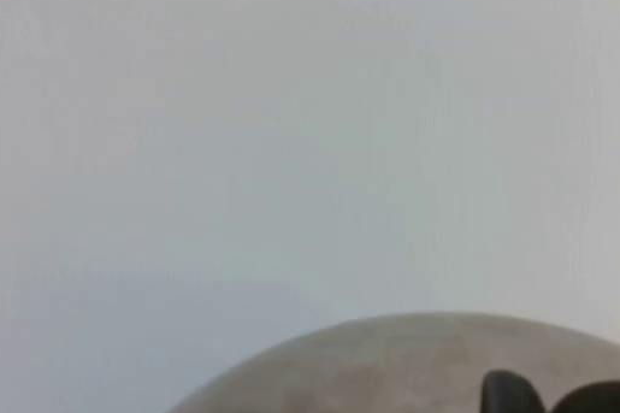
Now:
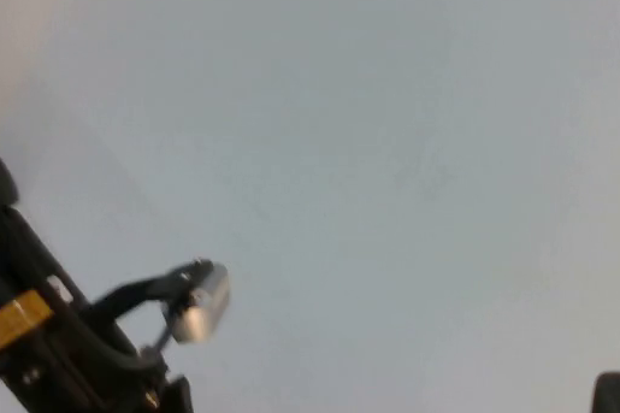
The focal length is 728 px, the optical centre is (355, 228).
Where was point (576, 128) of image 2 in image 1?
out of view
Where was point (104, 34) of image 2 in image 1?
out of view
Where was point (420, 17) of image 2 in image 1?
out of view
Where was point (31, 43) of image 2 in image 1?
out of view
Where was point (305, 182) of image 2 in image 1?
out of view
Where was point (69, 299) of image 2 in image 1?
moved
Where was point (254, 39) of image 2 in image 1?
out of view
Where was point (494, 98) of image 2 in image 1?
out of view
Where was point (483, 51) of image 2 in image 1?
out of view
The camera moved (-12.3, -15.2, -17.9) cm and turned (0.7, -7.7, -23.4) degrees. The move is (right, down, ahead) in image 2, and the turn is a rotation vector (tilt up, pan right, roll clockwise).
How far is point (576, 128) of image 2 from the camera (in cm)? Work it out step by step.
Match in image 1: out of view, so can't triangulate
Depth by eye ≈ 67.9 cm
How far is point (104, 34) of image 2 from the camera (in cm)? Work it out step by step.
Match in image 1: out of view, so can't triangulate
Depth by eye ≈ 96.7 cm
